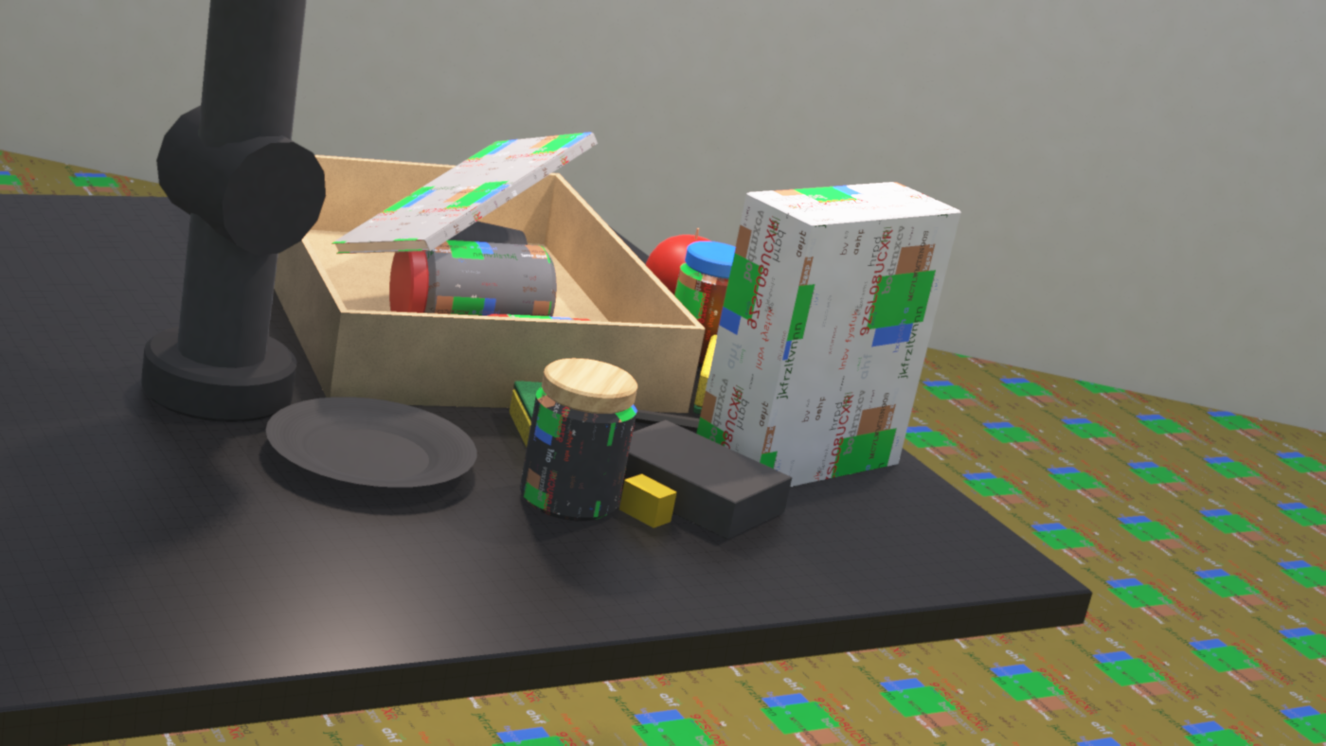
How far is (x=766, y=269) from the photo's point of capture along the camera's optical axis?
147.9cm

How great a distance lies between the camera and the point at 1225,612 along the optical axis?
125.57 inches

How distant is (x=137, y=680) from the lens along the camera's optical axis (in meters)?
1.127

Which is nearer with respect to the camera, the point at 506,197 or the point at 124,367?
the point at 124,367

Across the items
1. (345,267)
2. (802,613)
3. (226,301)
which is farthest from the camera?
(345,267)

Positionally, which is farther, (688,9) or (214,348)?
(688,9)

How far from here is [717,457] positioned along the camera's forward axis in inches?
58.87

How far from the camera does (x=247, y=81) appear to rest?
139.0 cm

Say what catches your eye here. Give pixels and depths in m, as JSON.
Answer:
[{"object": "box", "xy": [827, 327], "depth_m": 1.497}, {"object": "plate", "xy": [371, 441], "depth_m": 1.472}]

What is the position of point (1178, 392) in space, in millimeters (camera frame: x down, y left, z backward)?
(40, -1058, -4096)

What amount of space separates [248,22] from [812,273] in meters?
0.437

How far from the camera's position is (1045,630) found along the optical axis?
3008mm

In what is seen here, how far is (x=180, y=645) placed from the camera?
3.836ft

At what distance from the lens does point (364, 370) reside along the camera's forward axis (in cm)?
153.2

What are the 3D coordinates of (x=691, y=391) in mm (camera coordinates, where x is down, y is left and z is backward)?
(15, -24, -1641)

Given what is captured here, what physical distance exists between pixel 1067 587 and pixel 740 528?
24.7 centimetres

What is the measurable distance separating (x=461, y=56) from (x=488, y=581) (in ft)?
9.309

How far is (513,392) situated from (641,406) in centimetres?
11.9
